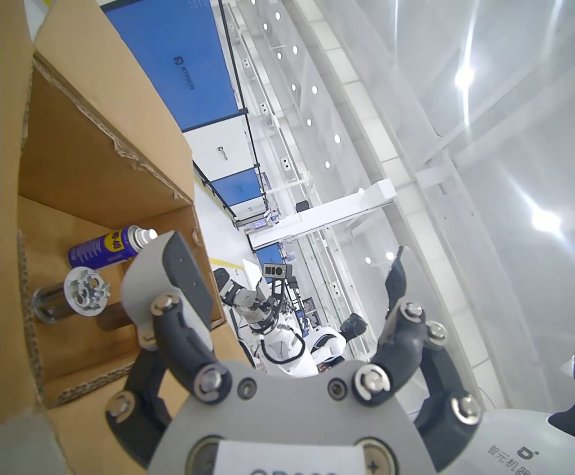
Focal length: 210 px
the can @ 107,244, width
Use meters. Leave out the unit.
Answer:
0.04
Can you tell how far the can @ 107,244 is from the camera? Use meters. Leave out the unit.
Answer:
0.28
